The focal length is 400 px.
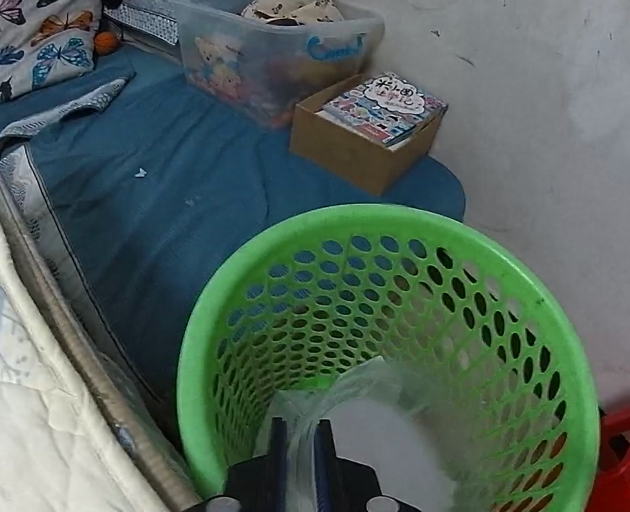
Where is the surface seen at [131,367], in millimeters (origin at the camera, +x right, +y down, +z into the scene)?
(-238, 137, 461)

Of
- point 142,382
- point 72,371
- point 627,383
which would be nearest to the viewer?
point 72,371

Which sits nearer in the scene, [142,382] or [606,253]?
[142,382]

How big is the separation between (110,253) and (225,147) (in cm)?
31.2

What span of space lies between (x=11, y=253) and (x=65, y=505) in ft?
0.493

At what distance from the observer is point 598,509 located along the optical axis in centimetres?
43.3

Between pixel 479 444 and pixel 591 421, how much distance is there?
4.82 inches

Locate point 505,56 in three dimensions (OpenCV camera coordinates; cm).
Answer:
(36.2, -40.0, 64.0)

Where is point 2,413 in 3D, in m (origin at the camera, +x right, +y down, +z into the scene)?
(-0.137, 0.061, 0.124)

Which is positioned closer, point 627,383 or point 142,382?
point 142,382

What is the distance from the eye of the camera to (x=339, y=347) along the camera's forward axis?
392 millimetres

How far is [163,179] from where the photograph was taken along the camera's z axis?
68.3 cm

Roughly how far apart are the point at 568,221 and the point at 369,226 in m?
0.629

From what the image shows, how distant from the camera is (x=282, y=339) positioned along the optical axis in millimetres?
333

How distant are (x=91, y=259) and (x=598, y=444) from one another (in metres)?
0.662

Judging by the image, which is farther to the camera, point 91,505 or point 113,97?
point 113,97

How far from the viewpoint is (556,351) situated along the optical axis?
0.821 feet

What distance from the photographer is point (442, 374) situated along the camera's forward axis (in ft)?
1.187

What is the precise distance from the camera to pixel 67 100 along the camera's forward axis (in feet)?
2.884

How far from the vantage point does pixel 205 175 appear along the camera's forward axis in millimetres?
699

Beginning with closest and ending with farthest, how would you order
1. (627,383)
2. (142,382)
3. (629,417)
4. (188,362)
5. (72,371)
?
(72,371), (188,362), (142,382), (629,417), (627,383)

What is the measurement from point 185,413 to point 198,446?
0.018 meters

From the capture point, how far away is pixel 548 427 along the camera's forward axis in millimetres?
236
